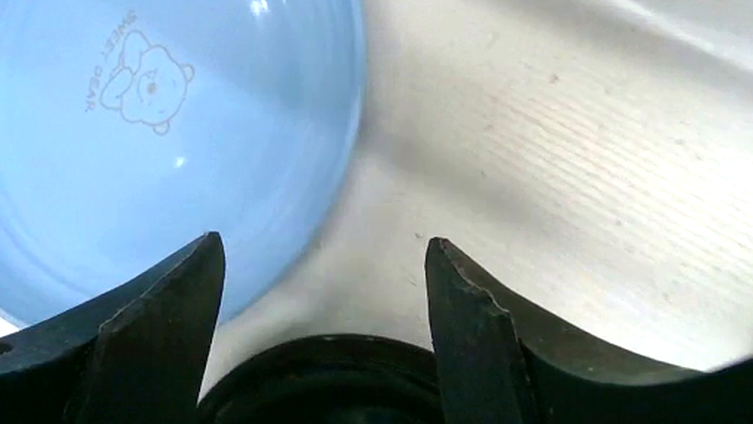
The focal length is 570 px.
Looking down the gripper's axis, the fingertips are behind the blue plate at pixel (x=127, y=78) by 3.9 inches.
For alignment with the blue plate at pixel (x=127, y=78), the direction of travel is left.
